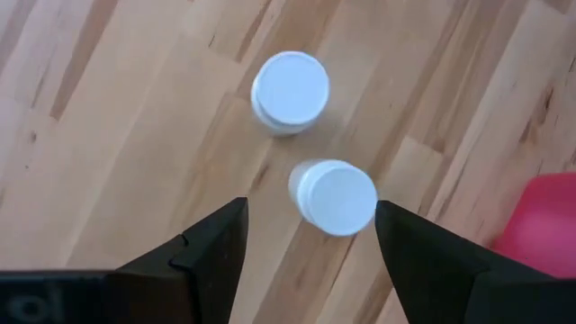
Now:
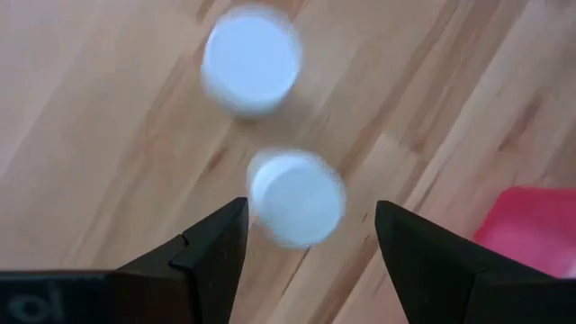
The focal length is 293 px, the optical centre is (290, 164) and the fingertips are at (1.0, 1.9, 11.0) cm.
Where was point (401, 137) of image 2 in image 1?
[423, 138]
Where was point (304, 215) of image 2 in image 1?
[343, 214]
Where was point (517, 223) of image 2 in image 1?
[548, 208]
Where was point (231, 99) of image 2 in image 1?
[272, 123]
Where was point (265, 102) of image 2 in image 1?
[302, 121]
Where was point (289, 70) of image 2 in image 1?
[322, 92]
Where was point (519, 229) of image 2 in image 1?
[550, 214]
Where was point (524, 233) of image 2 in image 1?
[555, 217]
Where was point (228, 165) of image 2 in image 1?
[272, 178]
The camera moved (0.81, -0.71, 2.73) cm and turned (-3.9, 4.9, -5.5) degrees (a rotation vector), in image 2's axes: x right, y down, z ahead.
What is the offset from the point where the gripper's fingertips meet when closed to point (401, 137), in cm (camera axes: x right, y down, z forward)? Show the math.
Match in image 1: (423, 138)
Lens distortion: small
Corrected for the turn = (423, 138) rotated by (3.9, -4.9, 5.5) degrees = (397, 130)
Shift in y = 130 − 137 = -7 px, too small to triangulate
Estimated depth ≈ 20.2 cm
Right of the camera ≈ 7.8 cm
Down from the camera ≈ -1.9 cm
Offset = (right, down, depth) − fingertips = (7.8, -1.9, 20.2) − (1.0, 1.9, 11.0) = (6.8, -3.8, 9.2) cm
Between the fingers? no
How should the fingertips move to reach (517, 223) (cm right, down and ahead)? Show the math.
Match in image 1: (548, 208)
Lens distortion: small
Corrected for the turn = (548, 208) rotated by (3.9, -4.9, 5.5) degrees = (500, 207)
Shift in x = 500 − 517 = -17 px
Pixels from centre = 500 − 290 = 210 px
Depth = (focal length × move right − pixels from centre × move ahead) ÷ shift = (293 × 0.81 − 210 × 2.73) ÷ (-17) = (237.33 − 573.3) ÷ (-17) = -335.97 ÷ (-17) = 19.8 cm
Right of the camera ≈ 15.6 cm
Down from the camera ≈ 4.0 cm
Offset = (right, down, depth) − fingertips = (15.6, 4.0, 19.8) − (1.0, 1.9, 11.0) = (14.6, 2.1, 8.8) cm
Between the fingers? no
